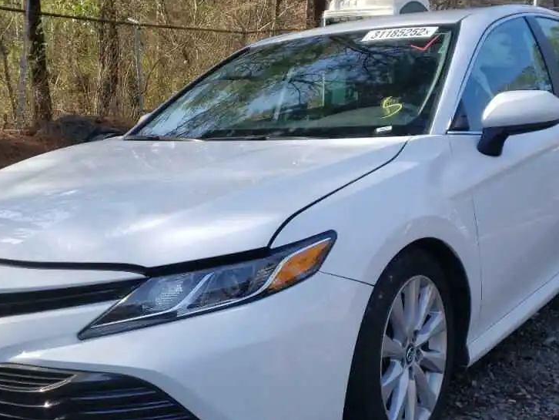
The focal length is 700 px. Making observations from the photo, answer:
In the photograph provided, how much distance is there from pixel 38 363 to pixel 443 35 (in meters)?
2.10

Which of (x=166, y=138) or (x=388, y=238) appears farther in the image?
(x=166, y=138)

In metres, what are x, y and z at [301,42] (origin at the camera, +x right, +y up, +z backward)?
(0.11, 0.82, -3.44)

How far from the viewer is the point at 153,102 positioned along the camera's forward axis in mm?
12335

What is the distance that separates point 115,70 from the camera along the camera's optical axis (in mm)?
11267

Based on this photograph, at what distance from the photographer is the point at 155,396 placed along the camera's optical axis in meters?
1.66

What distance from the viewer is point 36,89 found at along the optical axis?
10.2 metres

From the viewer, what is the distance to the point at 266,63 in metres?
3.39

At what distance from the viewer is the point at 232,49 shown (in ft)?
44.2

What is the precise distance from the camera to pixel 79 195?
215 cm

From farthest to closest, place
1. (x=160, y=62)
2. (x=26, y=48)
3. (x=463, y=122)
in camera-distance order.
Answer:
(x=160, y=62)
(x=26, y=48)
(x=463, y=122)

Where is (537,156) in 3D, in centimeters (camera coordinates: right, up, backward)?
(108, 22, -294)

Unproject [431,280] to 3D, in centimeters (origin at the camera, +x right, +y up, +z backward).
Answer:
(50, -23, -228)

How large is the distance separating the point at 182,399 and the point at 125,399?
0.13m

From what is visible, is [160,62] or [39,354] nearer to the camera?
[39,354]

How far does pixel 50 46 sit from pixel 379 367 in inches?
417

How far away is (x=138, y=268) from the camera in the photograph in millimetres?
1740

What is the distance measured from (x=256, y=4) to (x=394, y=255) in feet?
46.2

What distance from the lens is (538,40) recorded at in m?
3.50

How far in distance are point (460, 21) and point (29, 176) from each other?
190 centimetres

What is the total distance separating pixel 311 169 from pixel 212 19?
12043 millimetres

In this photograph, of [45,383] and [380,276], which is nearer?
[45,383]

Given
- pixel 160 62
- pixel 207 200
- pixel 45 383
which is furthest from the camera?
pixel 160 62
